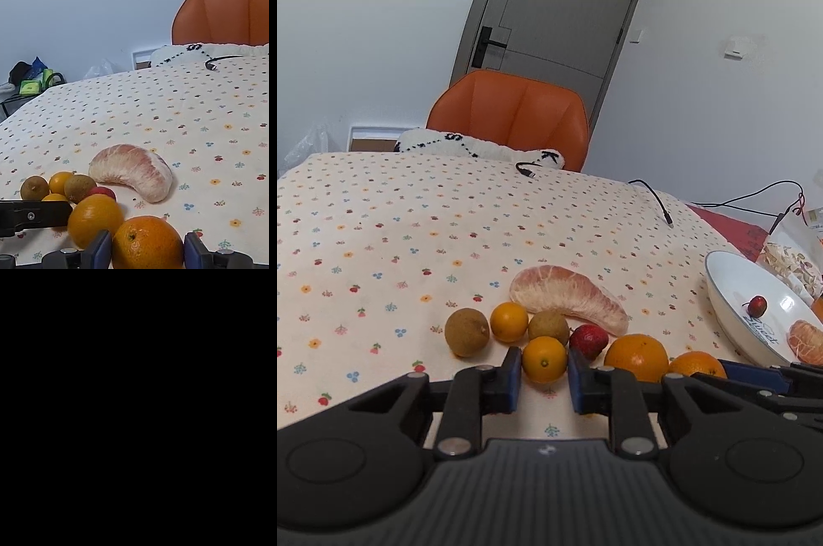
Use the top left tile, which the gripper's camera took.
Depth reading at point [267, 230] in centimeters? approx. 17.0 cm
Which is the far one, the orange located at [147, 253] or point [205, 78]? point [205, 78]
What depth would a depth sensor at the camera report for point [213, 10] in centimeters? approx. 89.7 cm
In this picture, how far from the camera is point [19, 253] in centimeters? approx. 20.6 cm
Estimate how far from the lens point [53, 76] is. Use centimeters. approx. 186.3 cm
